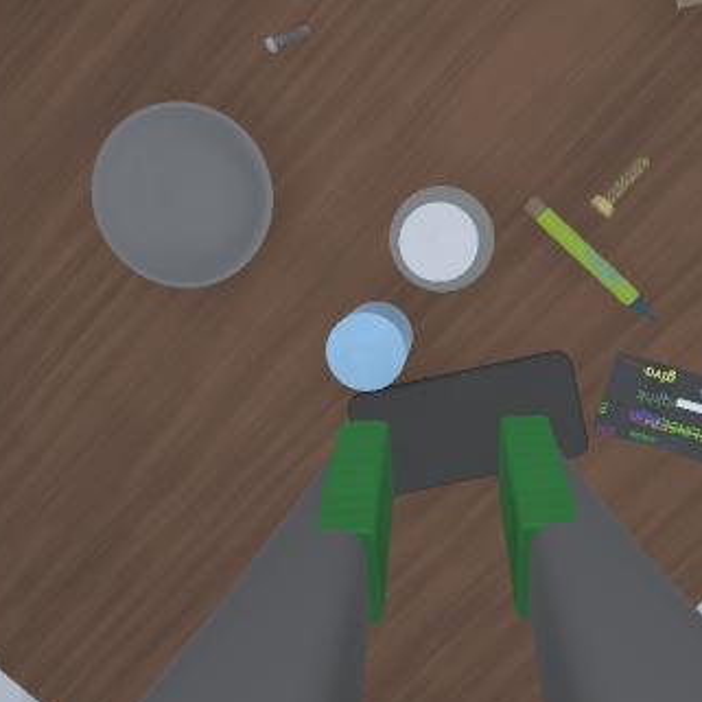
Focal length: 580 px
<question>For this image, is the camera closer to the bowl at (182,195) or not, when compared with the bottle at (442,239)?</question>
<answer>No.</answer>
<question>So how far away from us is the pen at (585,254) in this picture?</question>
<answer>Approx. 32.3 cm.</answer>
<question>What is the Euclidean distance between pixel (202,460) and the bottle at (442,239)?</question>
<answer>Approx. 26.1 cm.</answer>
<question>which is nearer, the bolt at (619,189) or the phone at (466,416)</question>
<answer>The bolt.</answer>
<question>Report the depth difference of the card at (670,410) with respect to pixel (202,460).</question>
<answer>Approx. -6.6 cm.</answer>
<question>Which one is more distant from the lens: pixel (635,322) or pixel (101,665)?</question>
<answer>Pixel (101,665).</answer>
